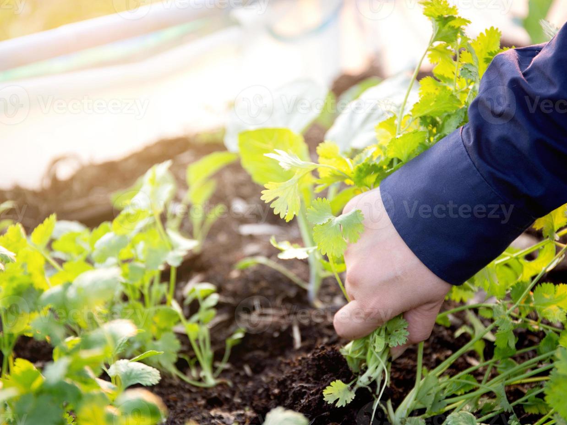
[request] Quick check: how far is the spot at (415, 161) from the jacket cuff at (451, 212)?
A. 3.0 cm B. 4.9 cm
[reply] B
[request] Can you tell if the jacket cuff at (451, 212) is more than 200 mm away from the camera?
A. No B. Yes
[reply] B
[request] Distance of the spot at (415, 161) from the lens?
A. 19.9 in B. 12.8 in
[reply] A
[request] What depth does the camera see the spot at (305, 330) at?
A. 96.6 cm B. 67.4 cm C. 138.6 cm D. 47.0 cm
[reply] B
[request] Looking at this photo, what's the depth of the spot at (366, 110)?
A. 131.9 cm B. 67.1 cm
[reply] B
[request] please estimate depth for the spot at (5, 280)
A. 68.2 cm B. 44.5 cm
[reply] B
